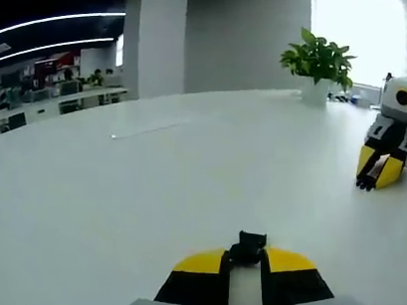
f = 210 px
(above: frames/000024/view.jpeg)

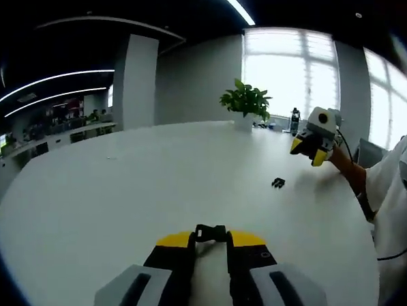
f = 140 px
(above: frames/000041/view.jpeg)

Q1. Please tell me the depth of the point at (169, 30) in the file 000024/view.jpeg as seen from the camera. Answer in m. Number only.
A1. 2.629

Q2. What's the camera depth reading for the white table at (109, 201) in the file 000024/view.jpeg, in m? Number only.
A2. 0.199

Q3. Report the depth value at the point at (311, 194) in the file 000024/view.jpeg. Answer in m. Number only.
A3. 0.198

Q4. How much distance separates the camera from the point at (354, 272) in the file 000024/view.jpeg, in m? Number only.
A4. 0.099

